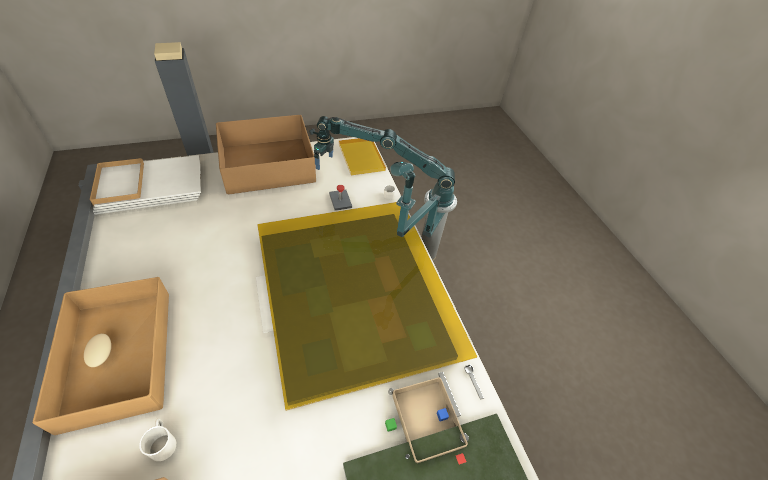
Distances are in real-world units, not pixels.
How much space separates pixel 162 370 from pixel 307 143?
4.646ft

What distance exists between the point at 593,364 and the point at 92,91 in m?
4.286

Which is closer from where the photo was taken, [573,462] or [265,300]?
[265,300]

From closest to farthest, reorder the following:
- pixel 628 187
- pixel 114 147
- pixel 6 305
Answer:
pixel 6 305, pixel 628 187, pixel 114 147

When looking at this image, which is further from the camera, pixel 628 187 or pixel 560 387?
pixel 628 187

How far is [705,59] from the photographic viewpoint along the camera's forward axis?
2.520 meters

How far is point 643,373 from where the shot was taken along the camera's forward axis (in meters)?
2.607

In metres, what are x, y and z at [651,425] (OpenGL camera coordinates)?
(1.577, -1.093, -2.390)

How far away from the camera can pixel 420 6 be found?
358.3 cm

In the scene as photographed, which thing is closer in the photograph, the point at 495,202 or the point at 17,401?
the point at 17,401

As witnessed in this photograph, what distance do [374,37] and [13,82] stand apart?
9.400 ft

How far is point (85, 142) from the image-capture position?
141.02 inches

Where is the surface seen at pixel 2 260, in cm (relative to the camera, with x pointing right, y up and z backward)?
(-248.4, -13.3, -264.0)

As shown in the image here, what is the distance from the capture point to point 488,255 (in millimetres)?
3163

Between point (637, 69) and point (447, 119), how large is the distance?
6.078 ft

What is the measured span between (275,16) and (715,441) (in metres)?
4.206

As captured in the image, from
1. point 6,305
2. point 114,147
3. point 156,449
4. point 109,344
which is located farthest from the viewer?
point 114,147

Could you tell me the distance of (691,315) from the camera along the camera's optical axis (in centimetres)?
290.0

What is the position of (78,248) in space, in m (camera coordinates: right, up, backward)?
(-1.402, -0.039, -1.861)

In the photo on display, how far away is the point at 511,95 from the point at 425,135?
112.8cm

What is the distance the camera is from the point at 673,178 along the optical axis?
2.850 meters

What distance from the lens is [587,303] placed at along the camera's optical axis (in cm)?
293.6

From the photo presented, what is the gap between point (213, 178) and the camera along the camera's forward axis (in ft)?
7.602
